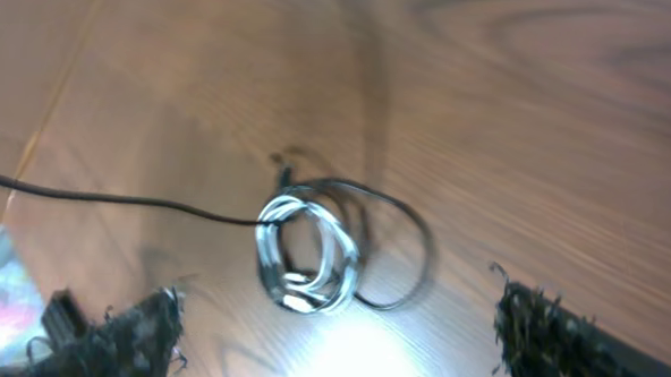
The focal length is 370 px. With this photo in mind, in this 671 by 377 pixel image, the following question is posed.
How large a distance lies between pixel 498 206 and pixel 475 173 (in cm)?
3.7

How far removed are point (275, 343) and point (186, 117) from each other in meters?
0.362

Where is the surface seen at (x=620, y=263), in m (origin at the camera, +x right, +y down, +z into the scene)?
(0.221, 0.058, 0.288)

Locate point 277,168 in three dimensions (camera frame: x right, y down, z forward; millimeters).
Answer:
(-74, -26, 464)

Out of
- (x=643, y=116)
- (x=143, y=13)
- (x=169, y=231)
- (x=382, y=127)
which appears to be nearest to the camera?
(x=643, y=116)

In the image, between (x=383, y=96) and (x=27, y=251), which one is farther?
(x=27, y=251)

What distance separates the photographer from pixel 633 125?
299mm

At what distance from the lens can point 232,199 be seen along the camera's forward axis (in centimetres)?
49.0

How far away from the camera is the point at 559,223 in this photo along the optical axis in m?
0.311

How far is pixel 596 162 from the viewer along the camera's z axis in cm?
30.6

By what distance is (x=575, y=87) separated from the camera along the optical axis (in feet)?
1.058

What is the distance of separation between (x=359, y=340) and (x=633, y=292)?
0.235 meters

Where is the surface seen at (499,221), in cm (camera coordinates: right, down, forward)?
(14.7, 3.0, 33.3)

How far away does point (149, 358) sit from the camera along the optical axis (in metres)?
0.083

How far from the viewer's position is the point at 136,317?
3.04 inches

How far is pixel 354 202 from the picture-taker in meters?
0.404

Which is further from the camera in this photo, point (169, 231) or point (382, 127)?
point (169, 231)

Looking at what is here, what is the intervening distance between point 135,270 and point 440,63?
20.69 inches

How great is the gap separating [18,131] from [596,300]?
104.9 cm

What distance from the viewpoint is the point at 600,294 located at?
290 millimetres

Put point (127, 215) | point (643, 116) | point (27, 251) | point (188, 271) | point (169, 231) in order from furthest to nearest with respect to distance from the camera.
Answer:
1. point (27, 251)
2. point (127, 215)
3. point (169, 231)
4. point (188, 271)
5. point (643, 116)

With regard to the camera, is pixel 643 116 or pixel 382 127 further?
pixel 382 127

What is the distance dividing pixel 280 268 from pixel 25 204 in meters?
0.703
